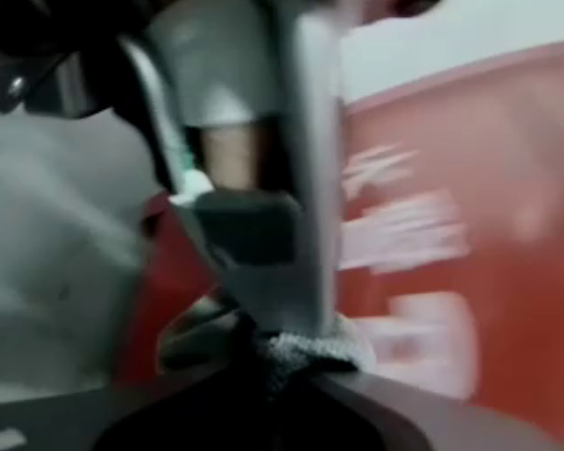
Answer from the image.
Find the real distance, not the image one, between pixel [391, 246] and pixel [354, 252]. A rough figure will do.
~2 cm
Depth to pixel [391, 246], please. A rough figure will do.
~13 cm
Where along the depth axis is pixel [396, 172], counting from the camera? A rough figure will do.
~16 cm
